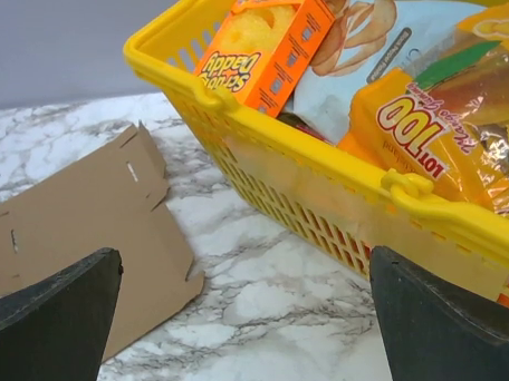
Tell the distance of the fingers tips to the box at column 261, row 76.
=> 25.2 centimetres.
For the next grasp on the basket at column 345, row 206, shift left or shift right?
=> Right.
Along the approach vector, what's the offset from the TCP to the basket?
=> 12.4 centimetres.
